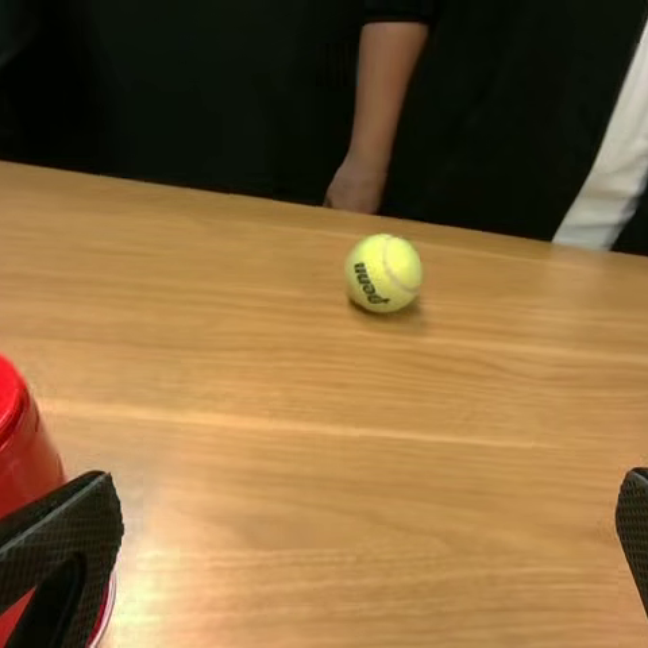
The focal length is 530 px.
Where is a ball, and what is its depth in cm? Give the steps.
Location: (385, 270)
Edges: (383, 234), (383, 313)
Span in pixels = 313 - 234 = 79 px
Physical span ≈ 6.4 cm
Depth = focal length * physical span / span in pixels = 530 * 6.4 / 79 = 42.9 cm
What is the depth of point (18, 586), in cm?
6.0
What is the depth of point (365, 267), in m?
0.417
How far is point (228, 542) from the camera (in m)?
0.251
